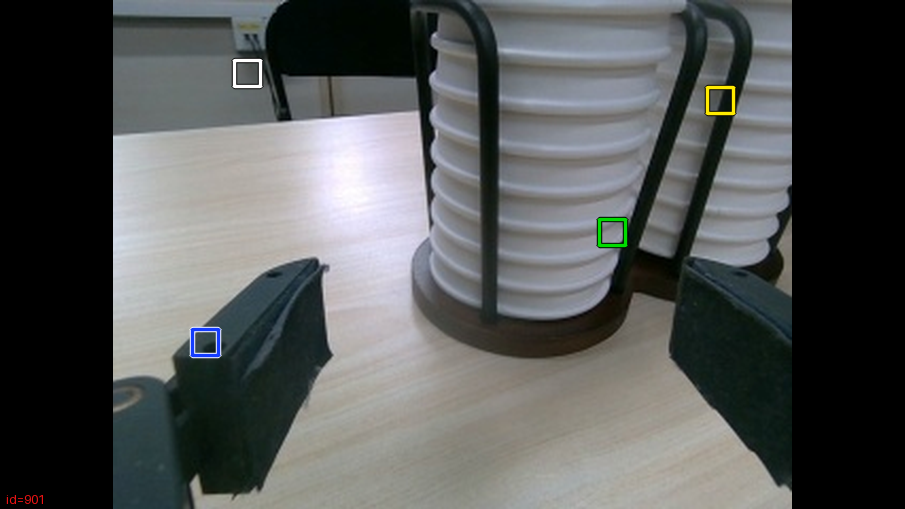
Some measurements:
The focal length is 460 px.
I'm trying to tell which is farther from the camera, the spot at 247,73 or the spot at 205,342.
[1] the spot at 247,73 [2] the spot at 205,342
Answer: 1
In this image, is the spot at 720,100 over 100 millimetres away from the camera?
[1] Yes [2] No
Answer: 1
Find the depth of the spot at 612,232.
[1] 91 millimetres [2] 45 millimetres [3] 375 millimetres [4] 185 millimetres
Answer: 4
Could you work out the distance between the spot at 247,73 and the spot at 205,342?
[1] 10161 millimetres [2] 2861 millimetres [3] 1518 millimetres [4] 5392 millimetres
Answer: 3
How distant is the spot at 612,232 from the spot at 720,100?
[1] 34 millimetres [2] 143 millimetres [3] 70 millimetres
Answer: 3
